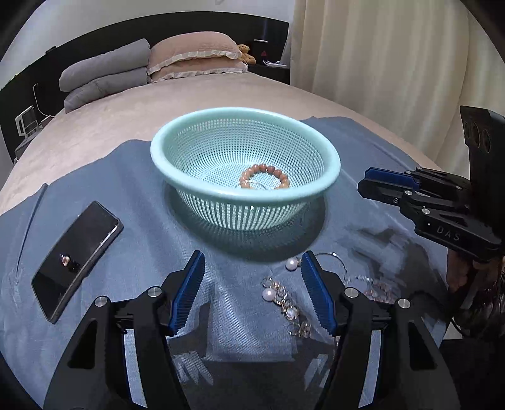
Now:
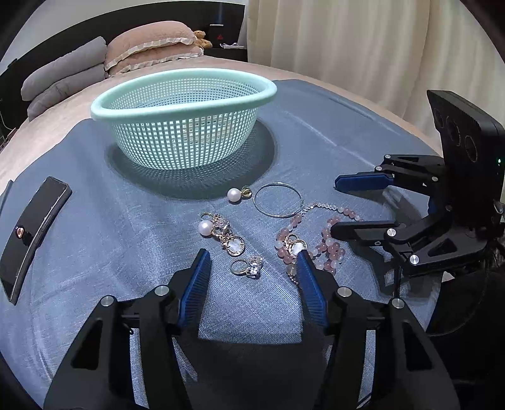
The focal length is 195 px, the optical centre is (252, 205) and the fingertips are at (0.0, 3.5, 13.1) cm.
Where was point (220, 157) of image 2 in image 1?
[280, 223]
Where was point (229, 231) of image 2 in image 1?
[288, 300]
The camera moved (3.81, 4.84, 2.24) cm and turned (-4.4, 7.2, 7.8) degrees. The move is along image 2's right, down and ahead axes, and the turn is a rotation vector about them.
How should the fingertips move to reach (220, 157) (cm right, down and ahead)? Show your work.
Match in image 1: (280, 223)
Lens distortion: small
Without the rotation = (280, 223) rotated by (4.4, -7.2, -7.8) degrees = (256, 206)
Parallax in y = 206 − 157 = 49 px
Pixels from centre = 206 − 205 = 1 px
Depth = (focal length × move down − pixels from centre × move ahead) ÷ parallax = (195 × 4.84 − 1 × 2.24) ÷ 49 = (943.8 − 2.24) ÷ 49 = 941.56 ÷ 49 = 19.2 cm
Right of the camera ≈ -3.2 cm
Down from the camera ≈ -4.9 cm
From the fingertips = (right, down, depth) − fingertips = (-3.2, -4.9, 19.2) − (0.0, 3.5, 13.1) = (-3.2, -8.4, 6.1) cm
If I closed now, would that point be between the fingertips? no
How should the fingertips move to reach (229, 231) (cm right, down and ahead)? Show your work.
Match in image 1: (288, 300)
Lens distortion: too large to triangulate
Depth by eye ≈ 14.5 cm
Right of the camera = (x − centre x) × depth ÷ focal length = (229 − 252) × 14.5 ÷ 195 = -1.7 cm
Down from the camera = (y − centre y) × depth ÷ focal length = (231 − 205) × 14.5 ÷ 195 = 1.9 cm
From the fingertips = (right, down, depth) − fingertips = (-1.7, 1.9, 14.5) − (0.0, 3.5, 13.1) = (-1.7, -1.6, 1.4) cm
If I closed now, would that point be between the fingertips? no
